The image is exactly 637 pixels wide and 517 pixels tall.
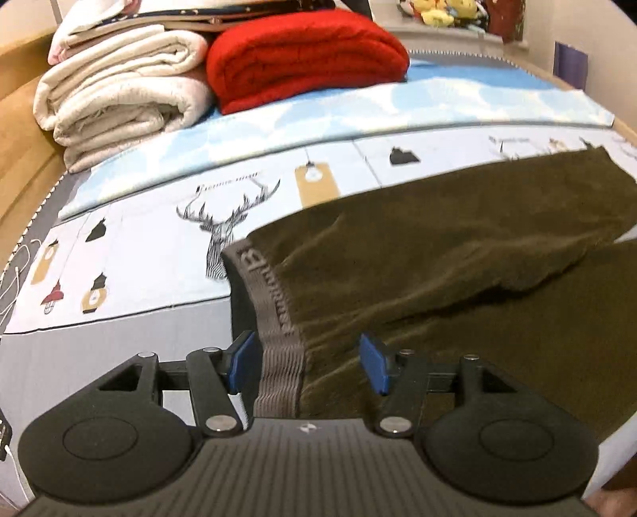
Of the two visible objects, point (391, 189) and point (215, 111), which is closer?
point (391, 189)

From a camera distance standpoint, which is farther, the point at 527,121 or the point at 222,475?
the point at 527,121

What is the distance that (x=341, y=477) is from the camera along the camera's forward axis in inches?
1.76

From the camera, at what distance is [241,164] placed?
566mm

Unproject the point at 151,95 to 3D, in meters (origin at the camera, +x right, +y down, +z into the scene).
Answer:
(-0.433, -0.464, 0.623)

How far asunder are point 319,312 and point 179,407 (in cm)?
18.7

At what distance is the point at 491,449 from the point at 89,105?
1.025 m

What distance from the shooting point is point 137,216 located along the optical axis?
1.692ft

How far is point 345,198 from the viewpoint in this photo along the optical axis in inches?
16.43

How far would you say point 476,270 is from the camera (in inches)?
11.32

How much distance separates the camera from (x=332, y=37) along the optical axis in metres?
0.618

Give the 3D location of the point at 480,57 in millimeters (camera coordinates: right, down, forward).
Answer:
(882, -1084, 1059)

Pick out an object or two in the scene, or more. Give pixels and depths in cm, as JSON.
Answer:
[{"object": "olive-green pants", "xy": [457, 254], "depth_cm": 32.4}, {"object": "folded red blanket", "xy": [302, 55], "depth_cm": 65.5}, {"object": "printed bedsheet", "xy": [159, 254], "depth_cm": 43.5}]

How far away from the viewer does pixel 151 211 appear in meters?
0.519

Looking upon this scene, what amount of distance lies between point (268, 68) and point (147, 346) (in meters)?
0.737

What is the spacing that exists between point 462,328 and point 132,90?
2.991 ft

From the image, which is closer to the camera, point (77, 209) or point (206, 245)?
point (206, 245)

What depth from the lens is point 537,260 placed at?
0.286m
